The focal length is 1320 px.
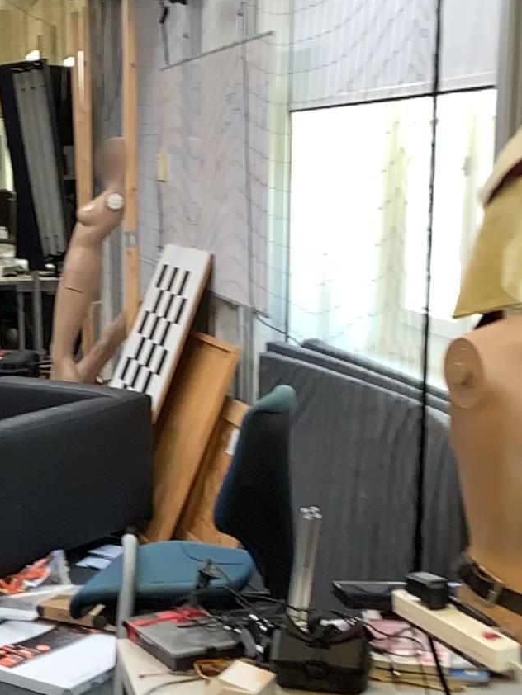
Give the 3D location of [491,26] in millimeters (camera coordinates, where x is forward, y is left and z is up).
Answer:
(3281, -553, 774)

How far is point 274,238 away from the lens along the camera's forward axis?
4.77 meters

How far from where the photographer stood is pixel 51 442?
4.88 metres

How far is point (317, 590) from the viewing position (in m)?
3.73

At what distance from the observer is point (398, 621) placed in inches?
97.2

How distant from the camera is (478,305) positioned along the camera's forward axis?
2.14m

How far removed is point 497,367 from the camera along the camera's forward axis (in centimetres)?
206

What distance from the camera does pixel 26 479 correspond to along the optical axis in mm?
4784

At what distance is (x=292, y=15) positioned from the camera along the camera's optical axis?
15.0 feet

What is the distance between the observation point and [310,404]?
14.0ft
